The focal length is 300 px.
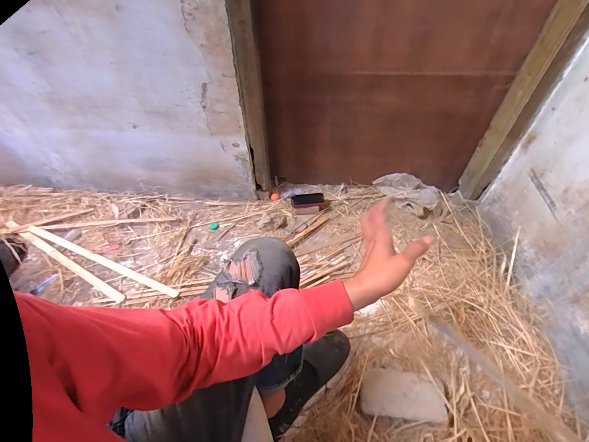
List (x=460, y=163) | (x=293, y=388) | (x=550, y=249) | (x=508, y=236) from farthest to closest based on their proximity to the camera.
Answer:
1. (x=460, y=163)
2. (x=508, y=236)
3. (x=550, y=249)
4. (x=293, y=388)

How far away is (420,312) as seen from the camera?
3.041 ft

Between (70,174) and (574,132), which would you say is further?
(70,174)

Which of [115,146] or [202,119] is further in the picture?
[115,146]

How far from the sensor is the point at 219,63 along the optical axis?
87.0 centimetres

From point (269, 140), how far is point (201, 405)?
3.082 feet

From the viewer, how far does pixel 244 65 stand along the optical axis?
35.71 inches

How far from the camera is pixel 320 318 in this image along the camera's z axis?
41.0 cm

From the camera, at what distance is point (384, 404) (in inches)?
29.29

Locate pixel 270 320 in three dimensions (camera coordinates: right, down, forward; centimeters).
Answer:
(-3.2, 13.5, 40.4)

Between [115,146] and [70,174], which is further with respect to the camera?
[70,174]

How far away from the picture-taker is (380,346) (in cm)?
89.4

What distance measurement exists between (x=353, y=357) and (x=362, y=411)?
140mm

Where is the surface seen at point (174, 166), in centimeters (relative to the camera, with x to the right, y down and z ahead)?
(-48.6, -22.0, 120.2)

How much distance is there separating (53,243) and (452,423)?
1463 millimetres

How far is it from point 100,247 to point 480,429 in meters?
1.326

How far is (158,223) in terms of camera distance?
1.207 meters

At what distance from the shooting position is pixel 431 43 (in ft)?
3.115

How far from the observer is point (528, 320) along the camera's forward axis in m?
0.860

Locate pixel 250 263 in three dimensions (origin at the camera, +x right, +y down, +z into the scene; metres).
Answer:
(-0.072, 0.071, 0.492)

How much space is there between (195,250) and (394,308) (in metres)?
0.731

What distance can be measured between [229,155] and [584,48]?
1.062 m

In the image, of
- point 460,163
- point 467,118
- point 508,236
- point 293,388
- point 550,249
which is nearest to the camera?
point 293,388
